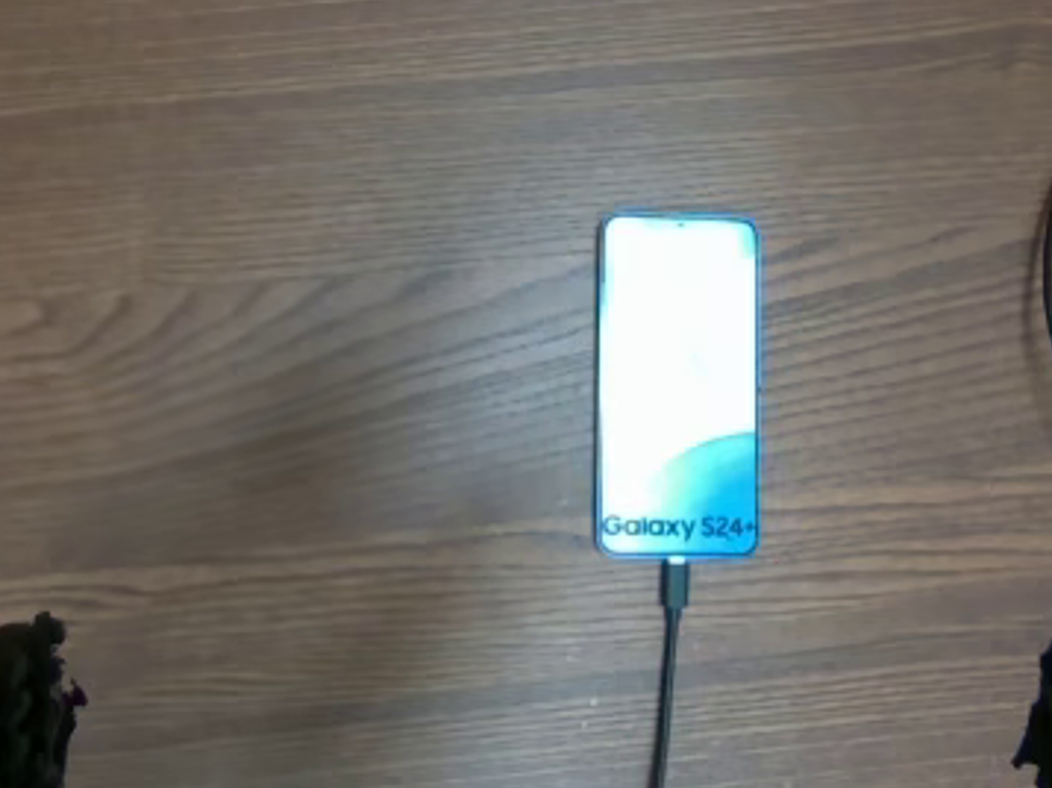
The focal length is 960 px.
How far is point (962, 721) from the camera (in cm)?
44.7
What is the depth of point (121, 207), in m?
0.442
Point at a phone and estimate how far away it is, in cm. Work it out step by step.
Pixel: (680, 263)
Opposite edges: (677, 216), (677, 557)
Span in the image = 557 - 216 = 341 px
Actual span ~ 15.8 cm
Depth = focal length * actual span / span in the image = 960 * 15.8 / 341 = 44.5 cm
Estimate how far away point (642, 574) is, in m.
0.443
